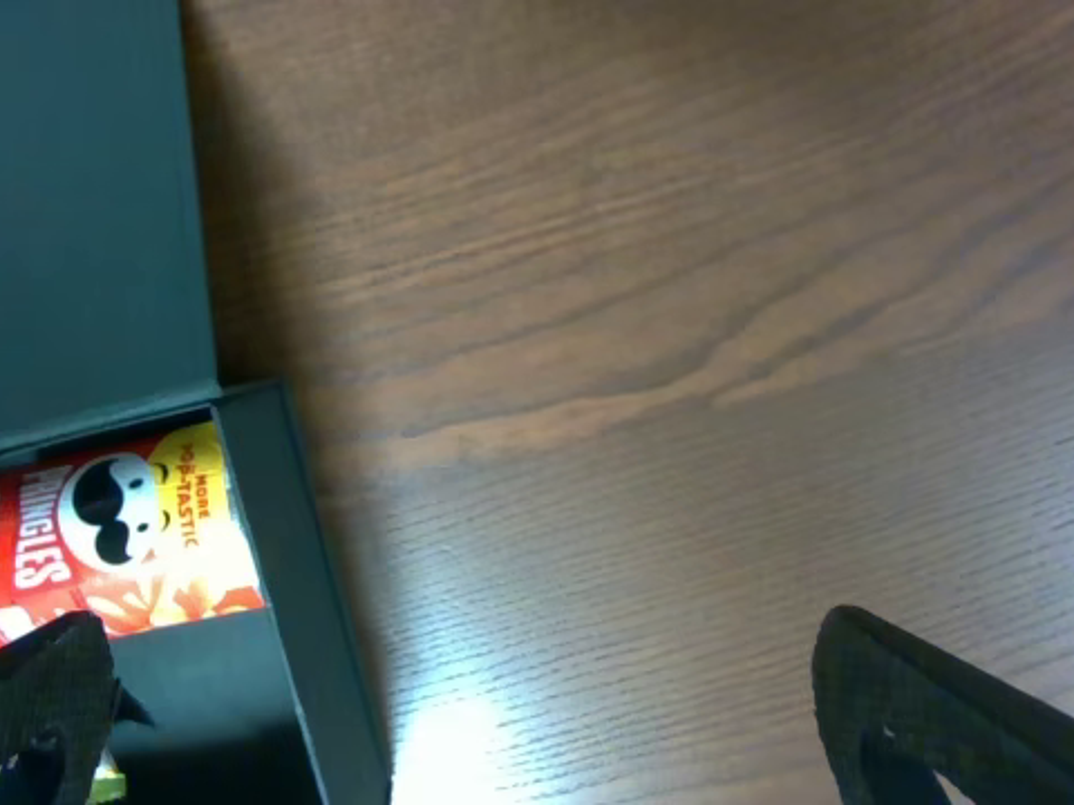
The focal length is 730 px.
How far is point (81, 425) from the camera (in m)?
0.211
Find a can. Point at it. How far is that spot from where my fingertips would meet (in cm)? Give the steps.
Where the fingertips would meet: at (450, 665), depth ≈ 9.5 cm
Can: at (97, 533), depth ≈ 22.6 cm
Ahead = object depth − fingertip depth = 22.6 − 9.5 = 13.1 cm
Right of the fingertips ≈ -11.1 cm
Down from the fingertips ≈ 0.7 cm
Straight-line distance = √(ahead² + right² + down²) = √(13.1² + (-11.1)² + 0.7²) = 17.2 cm
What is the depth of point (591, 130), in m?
0.282
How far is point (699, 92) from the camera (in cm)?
28.1
